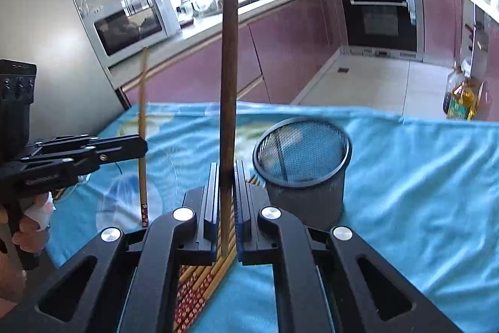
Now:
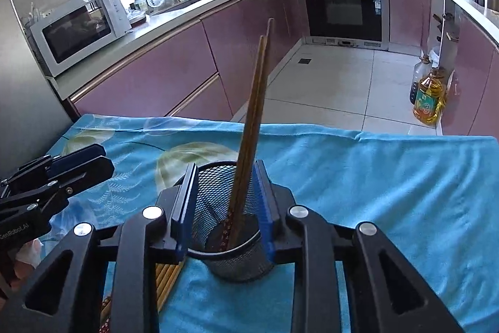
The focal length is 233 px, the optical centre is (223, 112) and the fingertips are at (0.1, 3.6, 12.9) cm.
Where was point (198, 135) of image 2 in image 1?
[261, 117]
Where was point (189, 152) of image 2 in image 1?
[253, 130]
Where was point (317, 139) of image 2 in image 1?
[368, 119]
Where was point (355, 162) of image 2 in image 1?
[400, 139]
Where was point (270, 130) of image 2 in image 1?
[328, 111]
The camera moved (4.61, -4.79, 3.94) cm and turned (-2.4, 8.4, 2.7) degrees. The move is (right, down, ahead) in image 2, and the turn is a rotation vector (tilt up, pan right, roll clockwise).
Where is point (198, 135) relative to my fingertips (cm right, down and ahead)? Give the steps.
Match in image 1: (261, 117)
Lens distortion: small
Without the rotation = (261, 117) rotated by (2.4, -8.4, -2.7) degrees = (226, 106)
Disparity in y = 106 - 135 = -29 px
Pixels from centre = 106 - 112 = -6 px
Depth = (focal length × move down - pixels from centre × move ahead) / disparity = (233 × (-4.79) - (-6) × 3.94) / (-29) = (-1116.07 - (-23.64)) / (-29) = -1092.43 / (-29) = 37.7 cm
Right of the camera = (x - centre x) × depth / focal length = (198 - 223) × 37.7 / 233 = -4.0 cm
Down from the camera = (y - centre y) × depth / focal length = (135 - 112) × 37.7 / 233 = 3.7 cm
Offset = (right, down, depth) - fingertips = (-4.0, 3.7, 37.7) - (0.1, 3.6, 12.9) = (-4.1, 0.1, 24.8) cm
Between the fingers? no
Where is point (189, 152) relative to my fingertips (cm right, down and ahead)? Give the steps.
Match in image 1: (253, 130)
Lens distortion: small
Without the rotation = (253, 130) rotated by (2.4, -8.4, -2.7) degrees = (219, 119)
Disparity in y = 119 - 152 = -33 px
Pixels from centre = 119 - 112 = 7 px
Depth = (focal length × move down - pixels from centre × move ahead) / disparity = (233 × (-4.79) - 7 × 3.94) / (-33) = (-1116.07 - 27.58) / (-33) = -1143.65 / (-33) = 34.7 cm
Right of the camera ≈ -5.2 cm
Down from the camera ≈ 6.1 cm
Offset = (right, down, depth) - fingertips = (-5.2, 6.1, 34.7) - (0.1, 3.6, 12.9) = (-5.3, 2.5, 21.8) cm
Between the fingers? no
